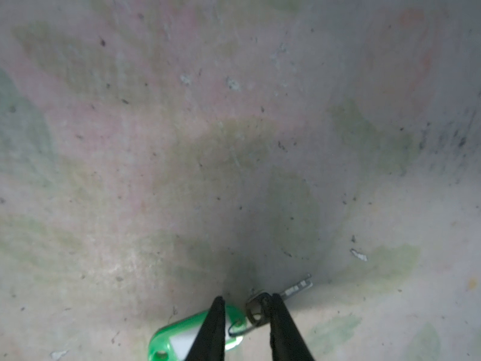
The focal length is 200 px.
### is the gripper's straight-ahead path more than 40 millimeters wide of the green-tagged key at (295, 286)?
Nope.

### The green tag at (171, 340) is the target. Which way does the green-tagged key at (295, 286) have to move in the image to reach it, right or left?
Left.

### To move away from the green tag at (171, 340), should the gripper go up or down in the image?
Up.

